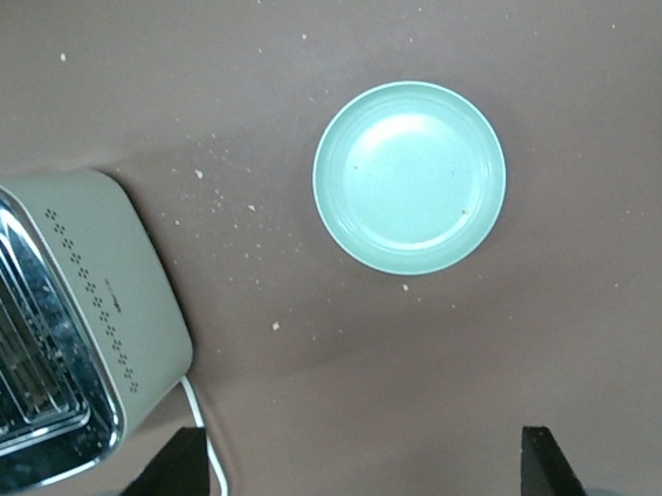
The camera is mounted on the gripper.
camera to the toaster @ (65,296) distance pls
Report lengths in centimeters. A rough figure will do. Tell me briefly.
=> From the lens, the toaster @ (65,296) is about 40 cm away.
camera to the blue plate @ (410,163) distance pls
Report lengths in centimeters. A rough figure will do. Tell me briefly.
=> From the lens, the blue plate @ (410,163) is about 56 cm away.
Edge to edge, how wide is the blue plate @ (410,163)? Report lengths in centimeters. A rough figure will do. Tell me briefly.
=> The blue plate @ (410,163) has a width of 20 cm.
